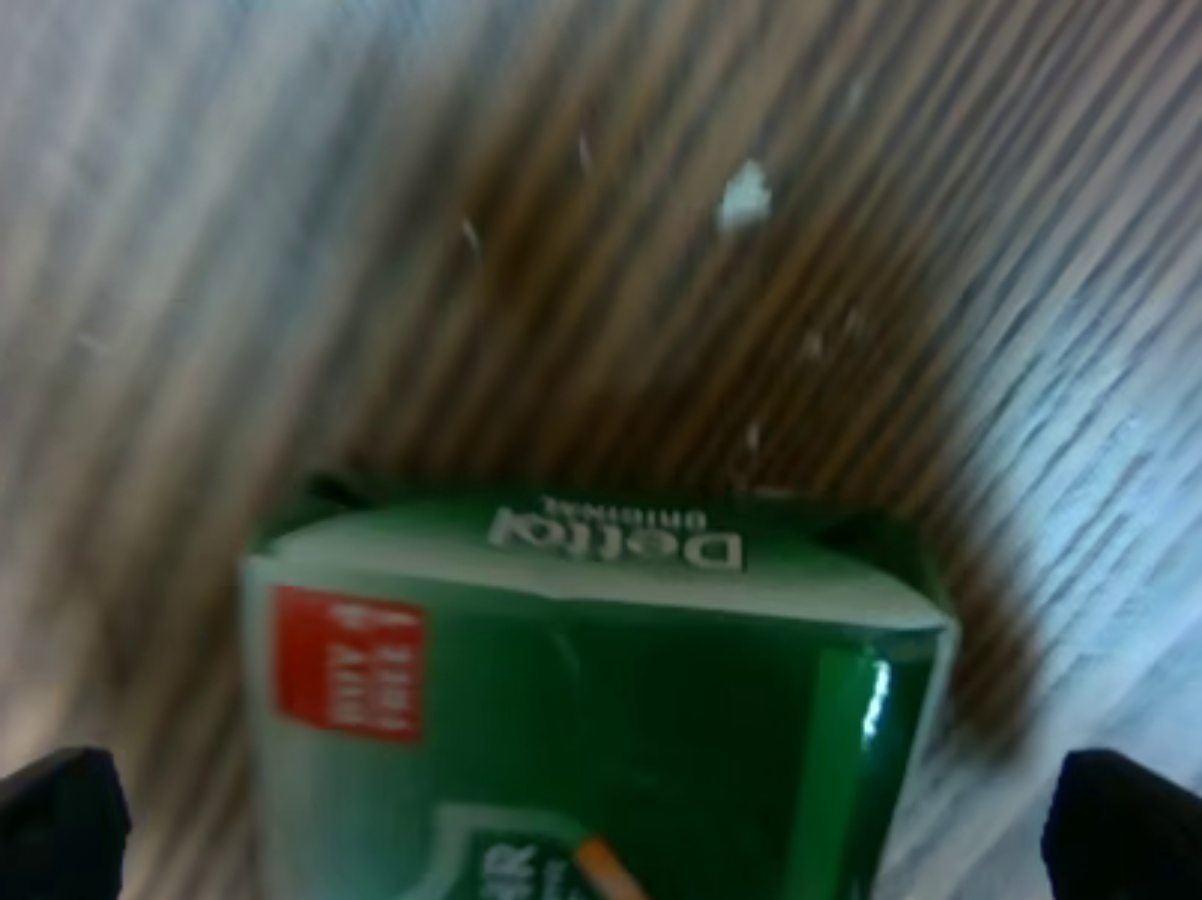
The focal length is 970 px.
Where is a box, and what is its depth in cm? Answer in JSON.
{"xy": [596, 692], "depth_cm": 6.9}
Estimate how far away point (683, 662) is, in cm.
6.8
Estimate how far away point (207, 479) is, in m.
0.095
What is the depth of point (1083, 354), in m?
0.087
